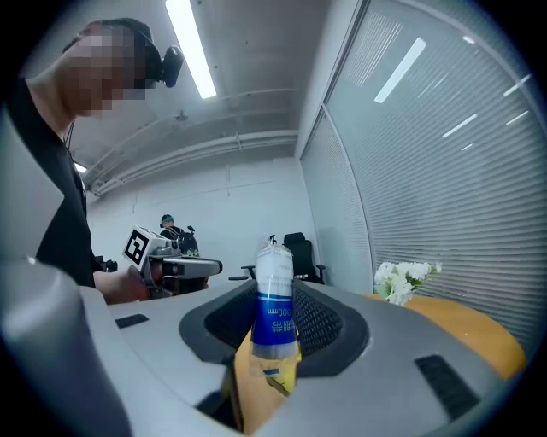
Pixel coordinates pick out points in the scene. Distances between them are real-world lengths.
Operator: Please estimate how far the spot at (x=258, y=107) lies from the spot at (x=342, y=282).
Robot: Going straight from the spot at (x=258, y=107) to the spot at (x=342, y=282) covers 9.6 ft.
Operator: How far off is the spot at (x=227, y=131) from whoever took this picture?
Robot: The distance between the lens and the spot at (x=227, y=131) is 7.0 ft.
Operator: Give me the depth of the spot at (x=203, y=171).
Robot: The depth of the spot at (x=203, y=171) is 7.6 ft.
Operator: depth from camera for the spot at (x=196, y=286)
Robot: Along the camera's viewing axis, the spot at (x=196, y=286) is 0.7 ft out.
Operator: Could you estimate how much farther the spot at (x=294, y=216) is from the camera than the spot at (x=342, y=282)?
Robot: With the spot at (x=342, y=282) set to zero depth, the spot at (x=294, y=216) sits at 2.9 ft.
